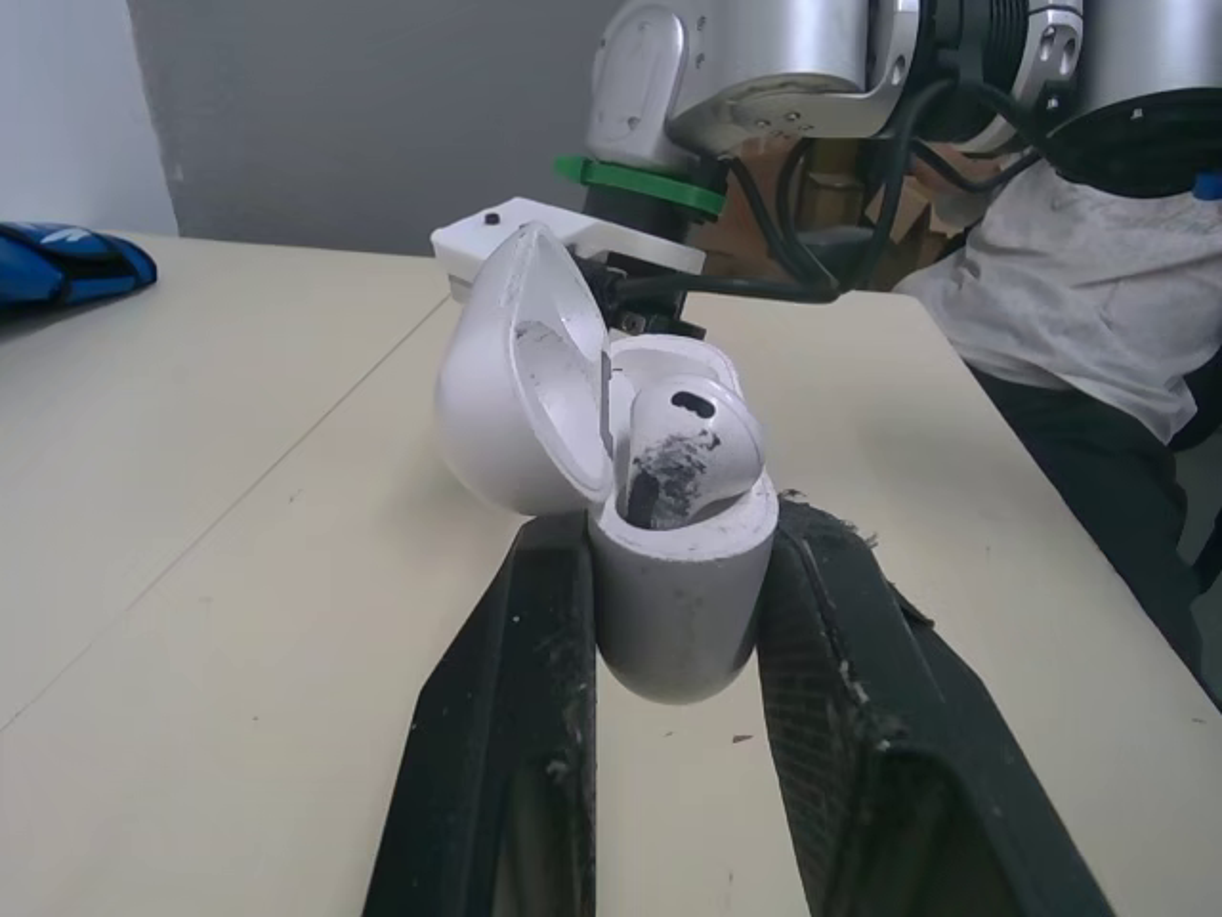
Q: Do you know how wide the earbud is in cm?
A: 1.4 centimetres
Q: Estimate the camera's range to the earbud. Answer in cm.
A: 7.6 centimetres
